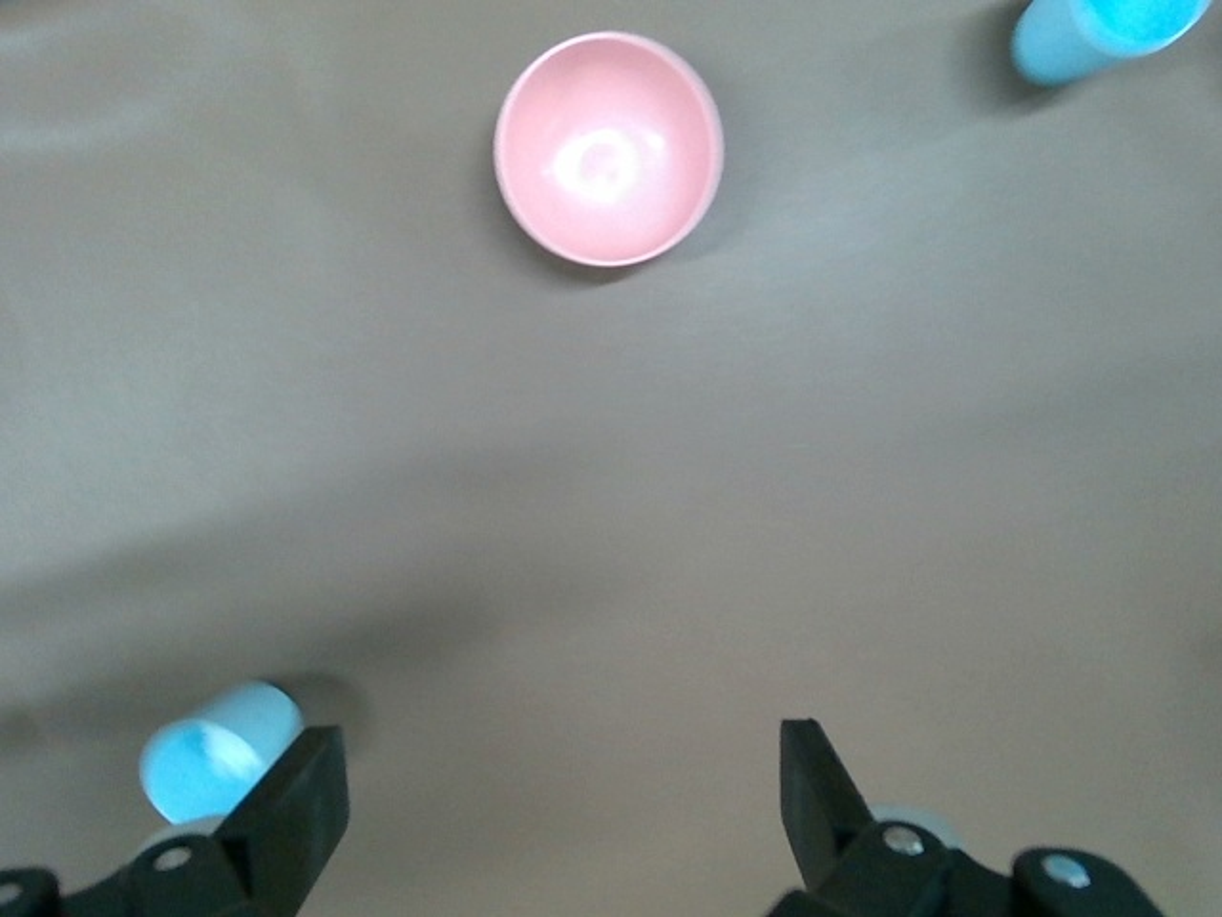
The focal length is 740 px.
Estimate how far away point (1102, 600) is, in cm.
54.7
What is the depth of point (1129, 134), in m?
0.496
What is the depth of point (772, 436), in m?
0.523
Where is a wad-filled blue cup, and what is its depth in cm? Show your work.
Position in the image: (1066, 39)
Edge pixels: (1012, 42), (1173, 42)
Size in the image = 1173 − 1012 = 161 px
Physical size ≈ 9.1 cm
Depth = focal length × physical size / size in the image = 740 × 9.1 / 161 = 41.8 cm
